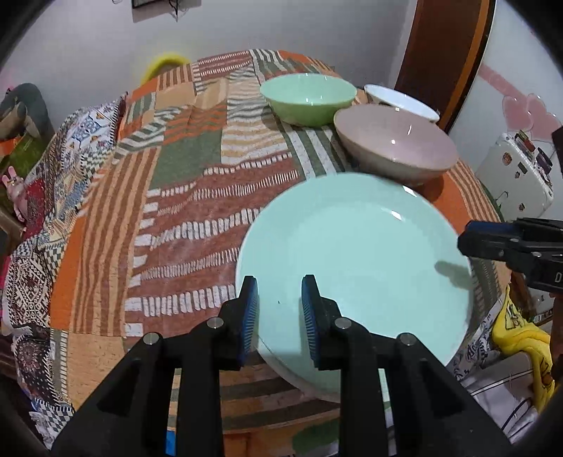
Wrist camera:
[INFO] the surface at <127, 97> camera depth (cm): 49.4
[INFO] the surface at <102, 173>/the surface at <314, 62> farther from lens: surface at <314, 62>
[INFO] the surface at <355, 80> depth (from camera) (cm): 164.7
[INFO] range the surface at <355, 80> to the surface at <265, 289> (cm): 221.8
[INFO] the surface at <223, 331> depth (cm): 7.4
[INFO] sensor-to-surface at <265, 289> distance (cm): 14.1
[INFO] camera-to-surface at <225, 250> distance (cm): 18.6
